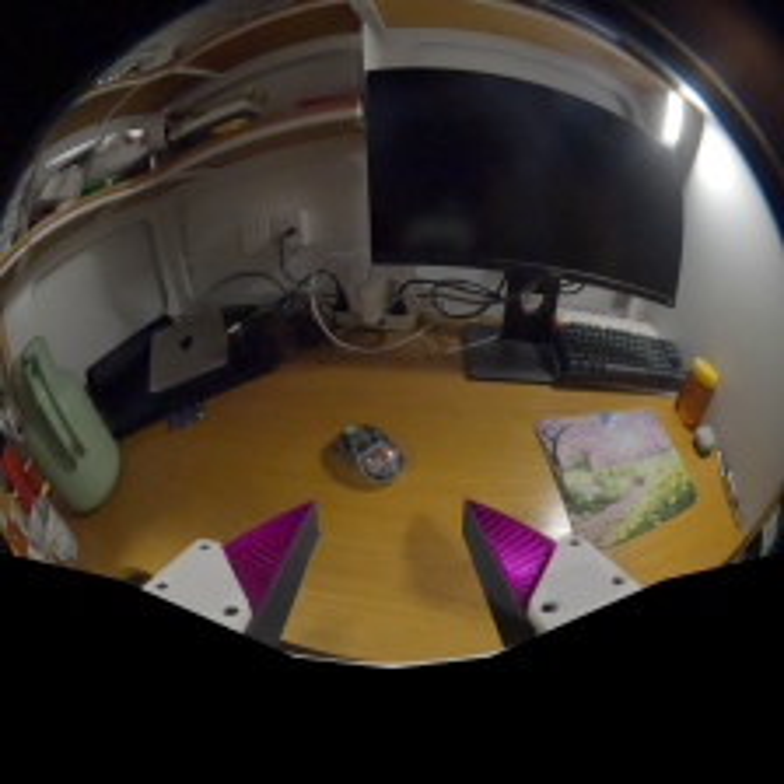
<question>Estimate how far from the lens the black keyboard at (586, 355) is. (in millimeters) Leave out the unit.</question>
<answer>452</answer>
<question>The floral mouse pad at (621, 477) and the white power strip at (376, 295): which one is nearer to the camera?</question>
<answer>floral mouse pad</answer>
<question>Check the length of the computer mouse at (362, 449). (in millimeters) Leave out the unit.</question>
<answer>87</answer>
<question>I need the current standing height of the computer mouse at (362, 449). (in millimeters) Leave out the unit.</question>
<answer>29</answer>
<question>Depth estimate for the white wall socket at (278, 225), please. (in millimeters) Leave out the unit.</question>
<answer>598</answer>
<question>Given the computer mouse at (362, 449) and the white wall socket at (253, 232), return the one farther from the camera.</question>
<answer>white wall socket</answer>
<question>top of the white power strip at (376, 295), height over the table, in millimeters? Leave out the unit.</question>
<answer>109</answer>
